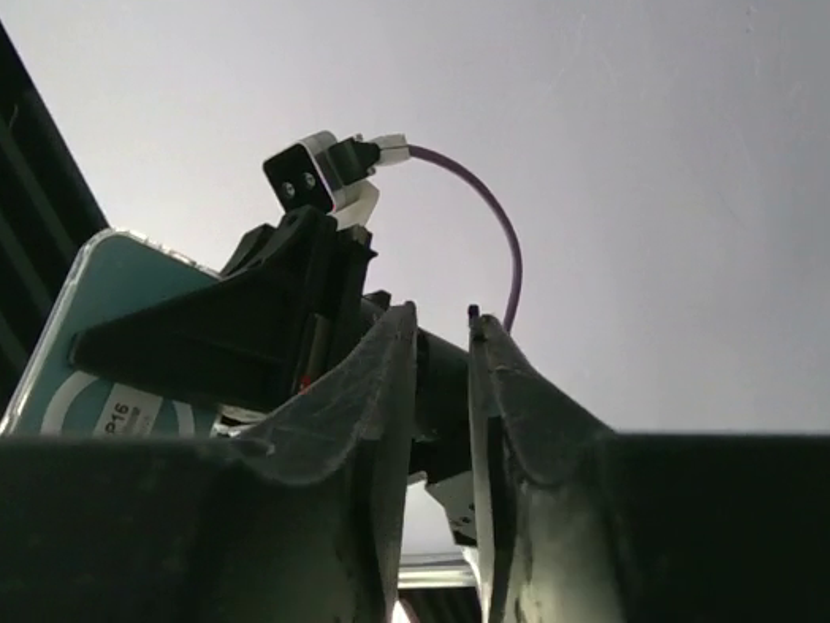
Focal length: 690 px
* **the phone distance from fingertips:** 18 cm
